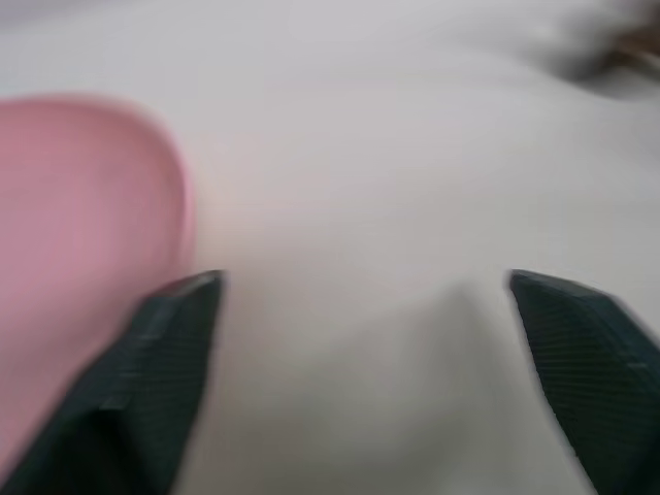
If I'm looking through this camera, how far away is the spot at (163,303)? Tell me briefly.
Maybe 7.3 cm.
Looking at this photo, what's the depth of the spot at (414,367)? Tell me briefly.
The camera is 10.2 cm from the spot at (414,367).
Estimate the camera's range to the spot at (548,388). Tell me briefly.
The depth is 8.2 cm.
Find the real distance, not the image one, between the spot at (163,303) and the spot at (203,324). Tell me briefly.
Close to 1.3 cm.
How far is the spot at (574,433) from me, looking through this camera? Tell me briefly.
Estimated at 7.4 cm.
